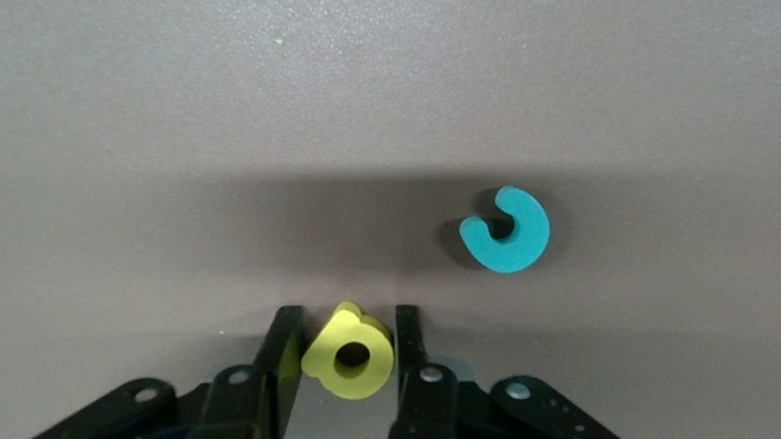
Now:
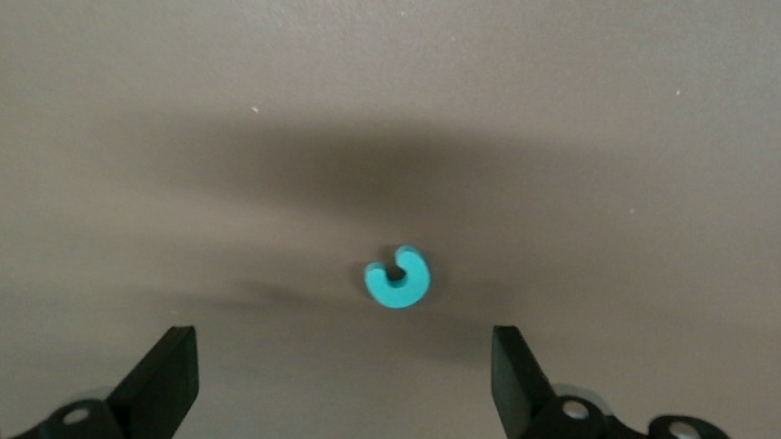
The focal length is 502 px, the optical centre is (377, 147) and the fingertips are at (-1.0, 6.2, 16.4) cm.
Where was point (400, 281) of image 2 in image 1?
[510, 235]
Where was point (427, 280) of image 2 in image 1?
[547, 224]
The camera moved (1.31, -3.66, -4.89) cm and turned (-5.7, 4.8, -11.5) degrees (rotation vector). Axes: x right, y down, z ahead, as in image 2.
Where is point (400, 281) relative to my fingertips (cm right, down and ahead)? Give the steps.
Match in image 1: (510, 235)
Lens distortion: small
With the camera's turn undone = (510, 235) rotated by (5.7, -4.8, 11.5) degrees = (450, 203)
Parallax in y = 203 − 281 = -78 px
Pixels from centre = 203 − 147 = 56 px
Depth = (focal length × move down − pixels from centre × move ahead) / parallax = (502 × (-3.66) − 56 × (-4.89)) / (-78) = (-1837.32 − (-273.84)) / (-78) = -1563.48 / (-78) = 20.0 cm
Right of the camera = (x − centre x) × depth / focal length = (400 − 377) × 20.0 / 502 = 0.9 cm
Down from the camera = (y − centre y) × depth / focal length = (281 − 147) × 20.0 / 502 = 5.3 cm
From the fingertips = (right, down, depth) − fingertips = (0.9, 5.3, 20.0) − (-1.0, 6.2, 16.4) = (1.9, -0.9, 3.6) cm
If I closed now, would that point be between the fingertips? no
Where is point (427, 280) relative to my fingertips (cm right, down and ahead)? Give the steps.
Match in image 1: (547, 224)
Lens distortion: small
With the camera's turn undone = (547, 224) rotated by (5.7, -4.8, 11.5) degrees = (487, 200)
Parallax in y = 200 − 280 = -80 px
Pixels from centre = 200 − 147 = 53 px
Depth = (focal length × move down − pixels from centre × move ahead) / parallax = (502 × (-3.66) − 53 × (-4.89)) / (-80) = (-1837.32 − (-259.17)) / (-80) = -1578.15 / (-80) = 19.7 cm
Right of the camera = (x − centre x) × depth / focal length = (427 − 377) × 19.7 / 502 = 2.0 cm
Down from the camera = (y − centre y) × depth / focal length = (280 − 147) × 19.7 / 502 = 5.2 cm
From the fingertips = (right, down, depth) − fingertips = (2.0, 5.2, 19.7) − (-1.0, 6.2, 16.4) = (3.0, -1.0, 3.3) cm
If I closed now, would that point be between the fingertips? no
